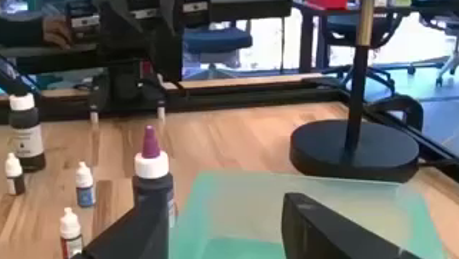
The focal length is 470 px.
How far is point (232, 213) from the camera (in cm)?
43.1
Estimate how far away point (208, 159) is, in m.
0.601
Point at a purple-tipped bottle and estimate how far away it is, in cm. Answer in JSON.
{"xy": [152, 181], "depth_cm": 36.9}
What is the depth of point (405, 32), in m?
3.570
